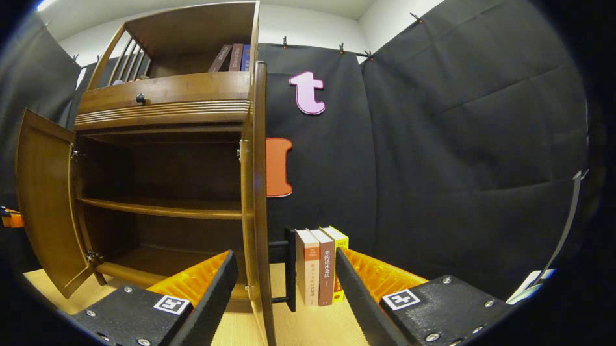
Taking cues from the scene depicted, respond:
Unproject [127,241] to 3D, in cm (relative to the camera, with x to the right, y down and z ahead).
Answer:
(-71.0, 34.6, 56.4)

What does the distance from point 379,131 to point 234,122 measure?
0.903 m

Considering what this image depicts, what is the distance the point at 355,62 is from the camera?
1.170 m

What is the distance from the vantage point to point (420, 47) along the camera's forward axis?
75.6cm

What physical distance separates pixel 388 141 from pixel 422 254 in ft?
2.203

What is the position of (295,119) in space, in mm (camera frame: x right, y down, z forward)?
(-58, -311, 1028)

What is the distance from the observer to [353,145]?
3.572 feet

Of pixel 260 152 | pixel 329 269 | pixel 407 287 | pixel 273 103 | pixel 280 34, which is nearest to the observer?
pixel 407 287

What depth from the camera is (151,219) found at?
677 millimetres

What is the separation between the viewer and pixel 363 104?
112.9 centimetres

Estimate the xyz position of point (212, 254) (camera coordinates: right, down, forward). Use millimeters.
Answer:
(-379, 392, 734)

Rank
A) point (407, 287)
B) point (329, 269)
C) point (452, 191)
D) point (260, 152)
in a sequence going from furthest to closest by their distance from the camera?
point (452, 191), point (329, 269), point (260, 152), point (407, 287)

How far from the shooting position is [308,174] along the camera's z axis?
1.028m

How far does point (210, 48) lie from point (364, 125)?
93.7 centimetres

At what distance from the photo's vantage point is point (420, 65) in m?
0.785

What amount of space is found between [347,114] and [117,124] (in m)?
1.057

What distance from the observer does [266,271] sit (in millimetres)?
167

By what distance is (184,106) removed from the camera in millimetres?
400

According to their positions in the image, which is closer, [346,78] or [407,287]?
[407,287]

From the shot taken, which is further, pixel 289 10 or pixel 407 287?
pixel 289 10

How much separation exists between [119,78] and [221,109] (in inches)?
22.48

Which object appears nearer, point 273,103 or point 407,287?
point 407,287

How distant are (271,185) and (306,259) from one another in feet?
1.693
